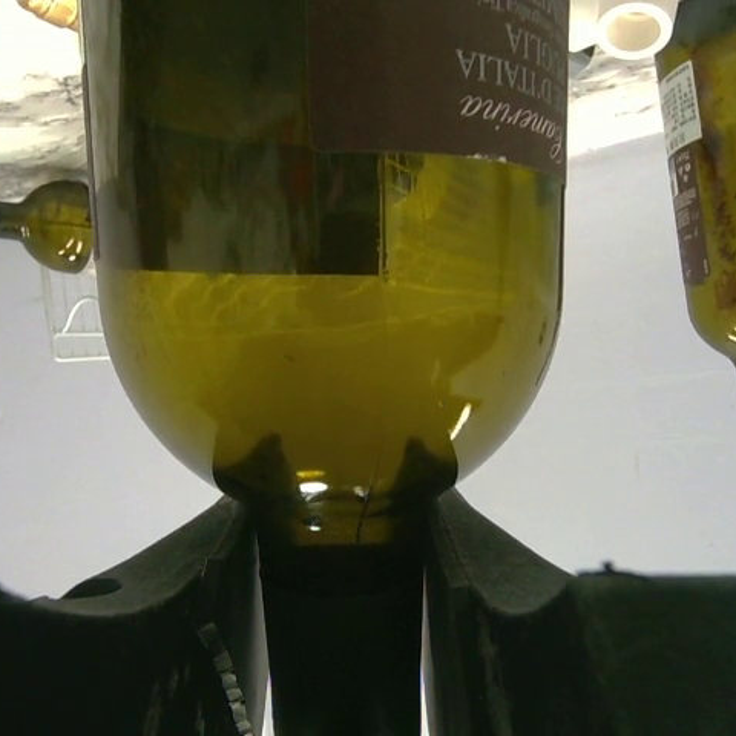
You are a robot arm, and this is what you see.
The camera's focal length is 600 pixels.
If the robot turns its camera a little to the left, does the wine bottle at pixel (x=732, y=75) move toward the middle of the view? no
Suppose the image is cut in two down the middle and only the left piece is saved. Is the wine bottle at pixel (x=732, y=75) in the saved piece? no
